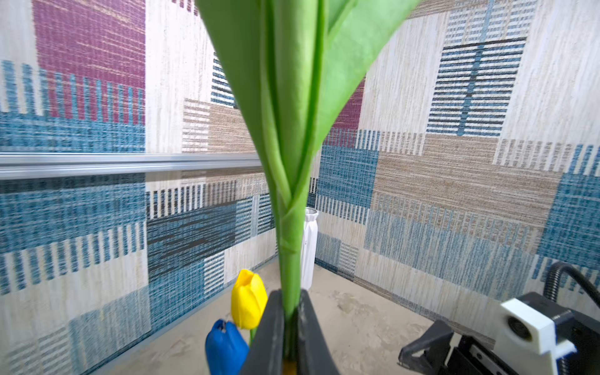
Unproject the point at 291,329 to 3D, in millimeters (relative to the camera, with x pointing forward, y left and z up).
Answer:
(72, -1, -47)

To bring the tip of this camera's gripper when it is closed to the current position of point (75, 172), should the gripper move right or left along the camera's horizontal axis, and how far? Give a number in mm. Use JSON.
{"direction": "left", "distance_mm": 316}

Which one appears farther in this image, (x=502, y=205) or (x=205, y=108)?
(x=502, y=205)

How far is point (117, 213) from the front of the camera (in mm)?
412

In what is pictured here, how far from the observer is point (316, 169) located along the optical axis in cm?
85.6

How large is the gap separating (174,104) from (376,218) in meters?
0.68

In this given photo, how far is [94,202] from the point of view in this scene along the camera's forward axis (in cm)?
37.9

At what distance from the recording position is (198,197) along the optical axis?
55.0 cm

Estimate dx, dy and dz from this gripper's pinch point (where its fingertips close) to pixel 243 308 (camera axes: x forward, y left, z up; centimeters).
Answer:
(7.7, 3.6, -4.6)

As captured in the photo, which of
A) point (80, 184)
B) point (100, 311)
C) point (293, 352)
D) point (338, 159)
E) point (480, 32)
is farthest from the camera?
point (338, 159)

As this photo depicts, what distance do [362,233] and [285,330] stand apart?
0.76 m

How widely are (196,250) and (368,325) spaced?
1.661 ft

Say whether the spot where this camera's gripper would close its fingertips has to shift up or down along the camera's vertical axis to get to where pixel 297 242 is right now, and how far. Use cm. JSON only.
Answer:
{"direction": "up", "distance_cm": 3.2}

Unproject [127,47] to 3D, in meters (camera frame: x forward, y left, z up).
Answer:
(0.366, 0.280, 0.218)

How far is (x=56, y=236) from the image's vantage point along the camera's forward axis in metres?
0.35

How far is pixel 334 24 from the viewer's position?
0.05 metres

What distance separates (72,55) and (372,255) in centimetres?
87.9

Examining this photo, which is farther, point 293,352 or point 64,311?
point 64,311

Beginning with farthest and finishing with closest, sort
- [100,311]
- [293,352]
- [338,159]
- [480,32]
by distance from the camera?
[338,159] → [480,32] → [100,311] → [293,352]

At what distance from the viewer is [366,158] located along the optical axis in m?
0.73

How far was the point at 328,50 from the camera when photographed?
0.180 ft

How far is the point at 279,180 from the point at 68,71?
0.45m

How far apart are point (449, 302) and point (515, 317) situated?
54.5 cm

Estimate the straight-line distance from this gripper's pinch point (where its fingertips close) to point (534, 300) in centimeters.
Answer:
28.2

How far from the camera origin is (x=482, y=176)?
0.56 m

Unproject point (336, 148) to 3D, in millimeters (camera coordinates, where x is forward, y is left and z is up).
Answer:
(795, -181, 116)

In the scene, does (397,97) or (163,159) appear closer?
(163,159)
